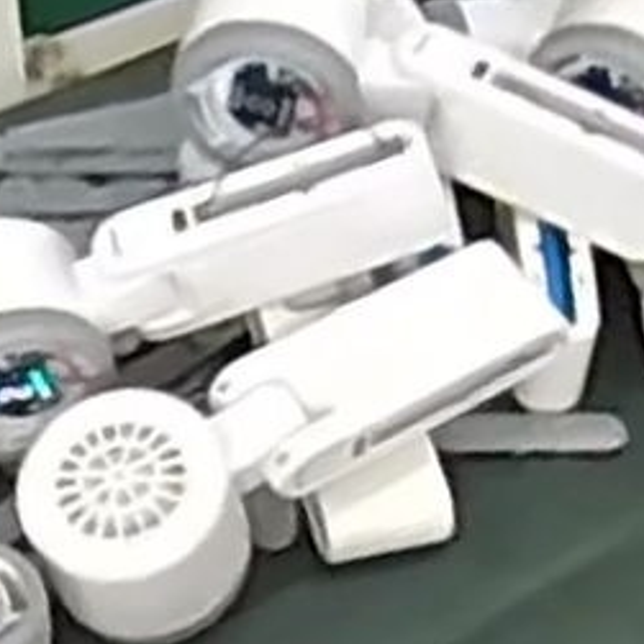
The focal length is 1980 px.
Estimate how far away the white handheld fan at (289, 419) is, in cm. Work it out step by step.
Endpoints: (53, 592), (497, 246)
Real span ≈ 16.5 cm
Apparent span = sqrt((497 - 53)^2 + (592 - 246)^2) = 563 px
Depth = focal length * real span / apparent span = 1980 * 16.5 / 563 = 58.0 cm
